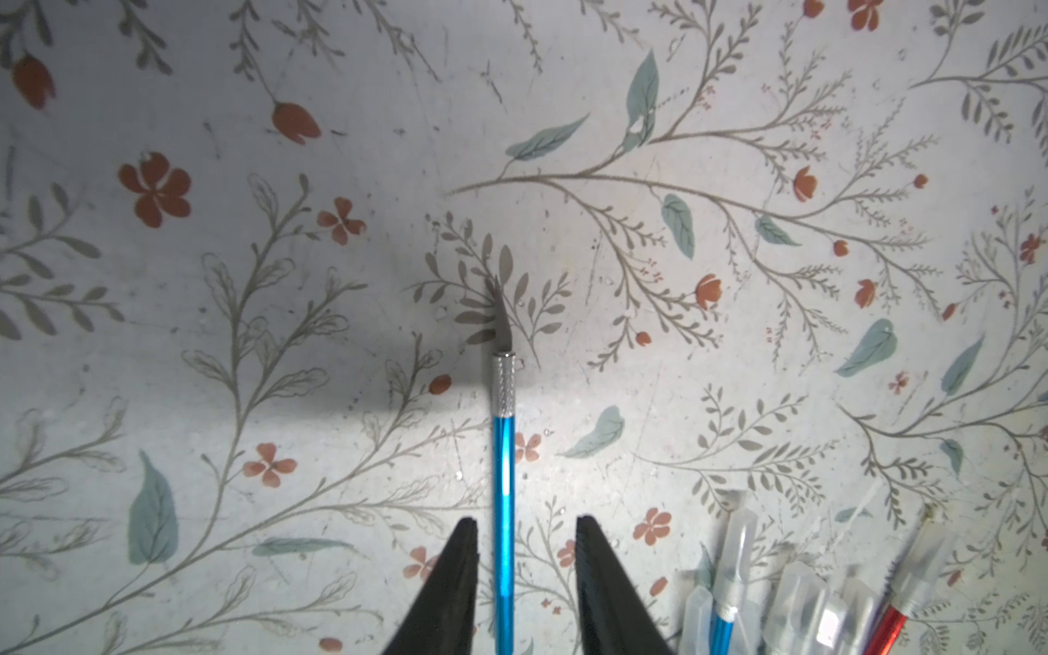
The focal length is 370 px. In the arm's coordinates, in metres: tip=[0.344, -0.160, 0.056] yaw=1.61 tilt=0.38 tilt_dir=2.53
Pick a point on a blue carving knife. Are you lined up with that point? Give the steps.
Blue carving knife: pixel (504, 394)
Going straight down, the gripper lands at: (500, 466)
Offset right in the picture ≈ 0.003 m
Offset up in the picture ≈ 0.023 m
Picture right, in the arm's axes = (cos(yaw), sin(yaw)) = (cos(1.61), sin(1.61)) = (-0.039, 0.999)
Picture up, in the arm's axes = (-sin(yaw), cos(yaw)) = (-0.999, -0.039)
Move = offset right · picture right + offset up · picture up = 0.003 · (-0.039, 0.999) + 0.023 · (-0.999, -0.039) = (-0.023, 0.002) m
Target = tip + move = (0.344, -0.160) + (-0.023, 0.002) = (0.321, -0.158) m
Distance to move = √((-0.023)² + 0.002²) = 0.023 m
Lined up (within 0.02 m)? 0.023 ≥ 0.02, so no
